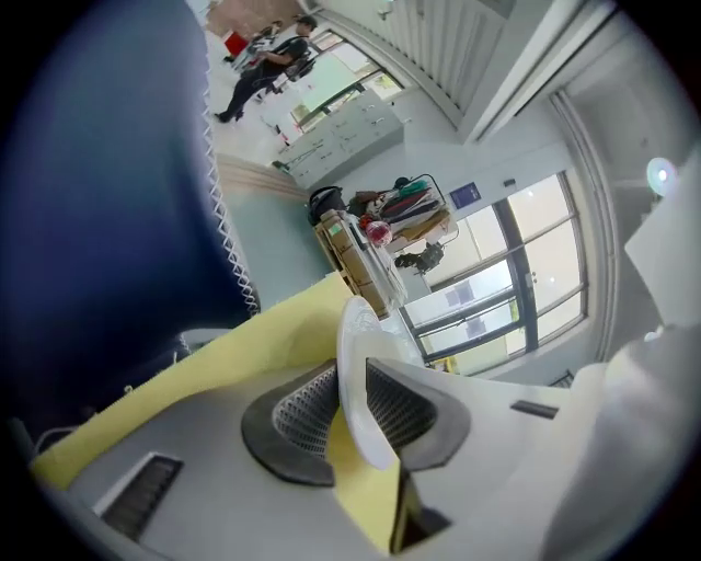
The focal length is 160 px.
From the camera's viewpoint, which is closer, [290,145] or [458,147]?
[458,147]

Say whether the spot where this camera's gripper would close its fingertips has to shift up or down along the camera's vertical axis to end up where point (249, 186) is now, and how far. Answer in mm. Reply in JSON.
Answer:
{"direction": "up", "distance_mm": 873}

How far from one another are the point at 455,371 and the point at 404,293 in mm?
2988

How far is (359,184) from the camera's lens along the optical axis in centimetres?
248.2

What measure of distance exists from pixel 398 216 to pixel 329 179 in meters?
1.261

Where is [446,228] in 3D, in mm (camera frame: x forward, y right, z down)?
(2047, 1282, -696)

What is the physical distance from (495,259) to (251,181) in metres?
3.678

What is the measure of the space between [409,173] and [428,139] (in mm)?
657

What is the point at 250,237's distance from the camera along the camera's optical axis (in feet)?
3.242

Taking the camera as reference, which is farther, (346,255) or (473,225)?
(473,225)

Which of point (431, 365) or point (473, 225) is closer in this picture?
point (473, 225)

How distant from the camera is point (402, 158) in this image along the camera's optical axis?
2178mm

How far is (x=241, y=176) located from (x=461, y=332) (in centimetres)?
413.5

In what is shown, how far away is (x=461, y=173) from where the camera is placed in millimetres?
1977

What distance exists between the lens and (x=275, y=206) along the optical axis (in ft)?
4.515

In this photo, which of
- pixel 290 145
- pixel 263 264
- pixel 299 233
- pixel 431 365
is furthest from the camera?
pixel 431 365

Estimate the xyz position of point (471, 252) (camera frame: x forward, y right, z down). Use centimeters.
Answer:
(253.5, 208.5, -46.9)

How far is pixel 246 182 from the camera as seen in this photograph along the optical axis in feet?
4.036

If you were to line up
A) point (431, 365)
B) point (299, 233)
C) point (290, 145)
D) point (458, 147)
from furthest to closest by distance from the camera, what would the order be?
1. point (431, 365)
2. point (290, 145)
3. point (458, 147)
4. point (299, 233)

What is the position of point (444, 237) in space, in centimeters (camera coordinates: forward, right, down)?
(224.0, 135.5, -62.3)

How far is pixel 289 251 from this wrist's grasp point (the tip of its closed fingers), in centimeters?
129.1

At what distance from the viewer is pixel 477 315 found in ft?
8.953

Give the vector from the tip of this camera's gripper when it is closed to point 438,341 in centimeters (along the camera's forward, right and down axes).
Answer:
(299.2, 177.5, 123.3)

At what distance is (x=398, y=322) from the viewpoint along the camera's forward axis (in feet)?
9.463

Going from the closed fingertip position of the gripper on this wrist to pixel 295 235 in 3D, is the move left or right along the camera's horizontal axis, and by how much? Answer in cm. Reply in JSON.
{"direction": "left", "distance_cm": 51.7}

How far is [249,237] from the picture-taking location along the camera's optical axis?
3.209 feet

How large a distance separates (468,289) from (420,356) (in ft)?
5.516
